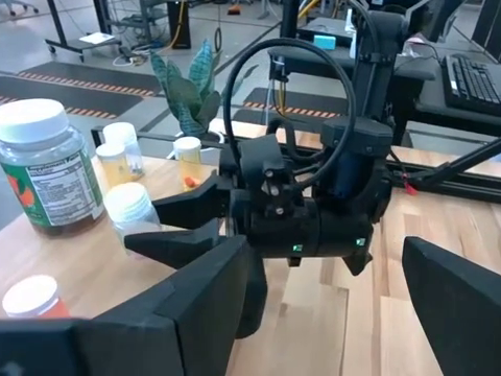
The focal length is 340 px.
In the tool frame, what is the left/right and up/down move toward the white cap at [29, 120] in mm?
218 to the left / 18 up
I need the distance from the fingertips to the bottle at [41, 145]. [mm] Leave out the unit.
272
What forward distance along the approach axis separates the fingertips from the white cap at [29, 120] in mm? Leave out the unit.
166
